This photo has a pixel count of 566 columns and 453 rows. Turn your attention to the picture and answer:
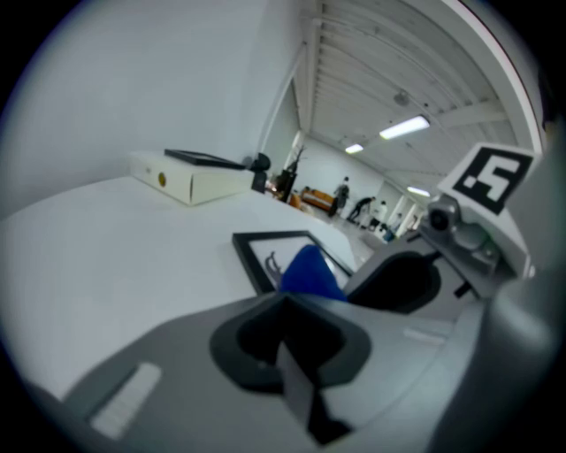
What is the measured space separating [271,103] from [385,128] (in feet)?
8.485

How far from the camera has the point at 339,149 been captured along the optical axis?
4103 mm

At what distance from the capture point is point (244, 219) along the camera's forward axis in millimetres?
240

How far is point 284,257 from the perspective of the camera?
6.78 inches

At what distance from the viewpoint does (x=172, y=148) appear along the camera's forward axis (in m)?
0.409

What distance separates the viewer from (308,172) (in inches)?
176.02

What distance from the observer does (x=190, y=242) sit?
14.4cm

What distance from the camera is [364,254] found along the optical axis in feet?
9.278

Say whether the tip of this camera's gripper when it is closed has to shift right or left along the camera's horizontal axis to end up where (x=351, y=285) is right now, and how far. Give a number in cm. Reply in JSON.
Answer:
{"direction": "right", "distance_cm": 5.5}

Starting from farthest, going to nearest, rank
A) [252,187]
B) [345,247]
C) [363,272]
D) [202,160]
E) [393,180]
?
[393,180] > [252,187] > [345,247] > [202,160] > [363,272]

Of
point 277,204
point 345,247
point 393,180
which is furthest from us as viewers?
point 393,180

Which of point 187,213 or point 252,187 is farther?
point 252,187

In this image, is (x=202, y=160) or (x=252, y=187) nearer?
(x=202, y=160)

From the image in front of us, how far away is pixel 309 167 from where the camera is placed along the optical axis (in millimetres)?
4427

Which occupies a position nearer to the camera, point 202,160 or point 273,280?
point 273,280

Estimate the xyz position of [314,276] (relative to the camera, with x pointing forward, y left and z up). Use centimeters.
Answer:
(12.0, -2.9, -4.7)

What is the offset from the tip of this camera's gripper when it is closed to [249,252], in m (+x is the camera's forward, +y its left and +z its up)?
(0.042, 0.047, 0.023)

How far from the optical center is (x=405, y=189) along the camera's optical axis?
3987 millimetres

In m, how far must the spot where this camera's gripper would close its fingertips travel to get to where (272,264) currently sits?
0.050

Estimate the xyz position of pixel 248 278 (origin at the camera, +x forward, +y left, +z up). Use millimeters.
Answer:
(135, 38, -56)

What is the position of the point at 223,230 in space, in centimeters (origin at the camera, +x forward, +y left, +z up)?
(19.0, 9.0, -0.6)

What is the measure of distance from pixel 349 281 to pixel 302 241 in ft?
0.385

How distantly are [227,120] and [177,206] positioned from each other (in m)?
0.792

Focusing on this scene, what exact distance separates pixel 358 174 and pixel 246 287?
5.265 metres

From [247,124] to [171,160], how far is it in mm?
962

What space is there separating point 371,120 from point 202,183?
11.258 feet
